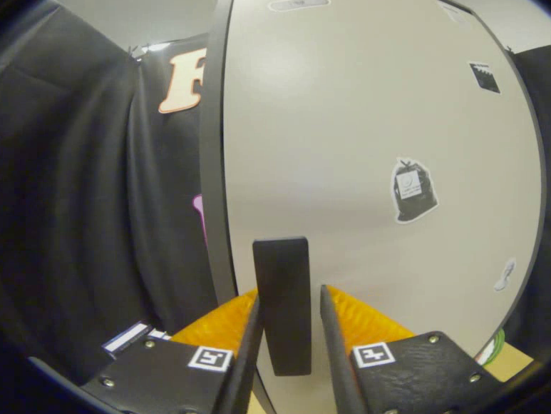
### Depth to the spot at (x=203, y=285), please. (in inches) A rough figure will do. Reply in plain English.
I'd estimate 29 inches.

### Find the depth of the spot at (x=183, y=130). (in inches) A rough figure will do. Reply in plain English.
It's roughly 29 inches from the lens.

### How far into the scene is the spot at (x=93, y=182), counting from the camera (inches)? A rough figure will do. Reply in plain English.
The spot at (x=93, y=182) sits about 24 inches away.

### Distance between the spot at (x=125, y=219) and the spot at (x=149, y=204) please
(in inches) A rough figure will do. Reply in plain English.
5 inches

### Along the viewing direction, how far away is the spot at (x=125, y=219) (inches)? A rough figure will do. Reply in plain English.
Estimated at 29 inches.

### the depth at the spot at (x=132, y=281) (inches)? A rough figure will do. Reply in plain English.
That's 28 inches.

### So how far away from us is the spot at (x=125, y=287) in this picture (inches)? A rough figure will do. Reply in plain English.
Its depth is about 27 inches.

